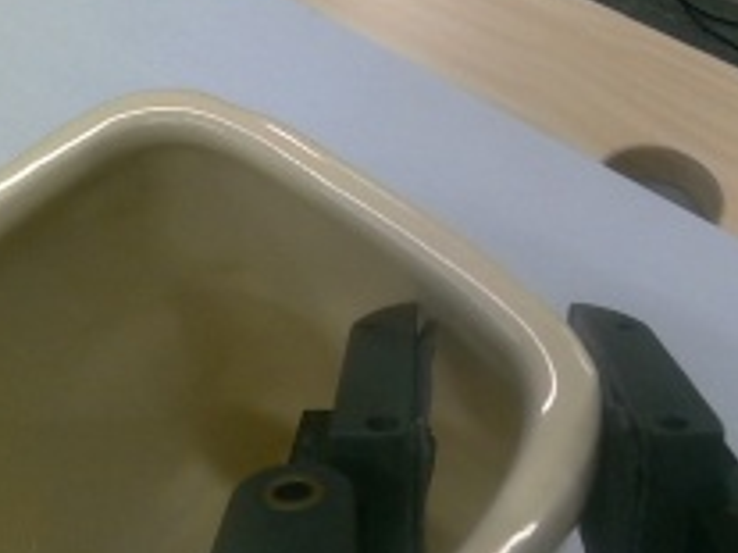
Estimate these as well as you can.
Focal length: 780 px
Can you tell how far pixel x=600, y=212 is from the camera, in millimetres? Tell me briefly.
=> The camera sees pixel x=600, y=212 at a depth of 262 mm.
depth from camera for pixel x=511, y=515
I need it in millimetres. Tell me briefly.
=> The camera is separated from pixel x=511, y=515 by 77 mm.
Tell me if pixel x=383, y=476 is farther away than pixel x=23, y=180.
=> nope
depth check: pixel x=725, y=240 vs pixel x=657, y=401, which is farther
Tell me briefly.
=> Measured from the camera, the farther of pixel x=725, y=240 and pixel x=657, y=401 is pixel x=725, y=240.
Distance of pixel x=119, y=173 from the lens, in millimetres? Tell me briefly.
=> Along the camera's viewing axis, pixel x=119, y=173 is 136 mm out.
